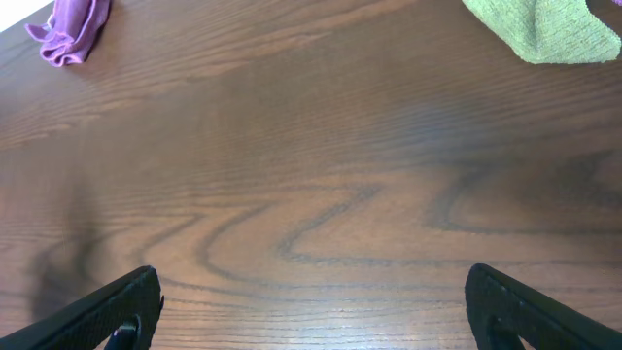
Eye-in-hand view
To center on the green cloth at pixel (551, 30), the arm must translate right.
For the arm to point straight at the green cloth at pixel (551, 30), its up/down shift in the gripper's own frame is 0.072 meters up.
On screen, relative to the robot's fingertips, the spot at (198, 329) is lower.
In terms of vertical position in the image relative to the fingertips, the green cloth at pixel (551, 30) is further up.
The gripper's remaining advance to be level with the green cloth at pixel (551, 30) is 0.180 meters.
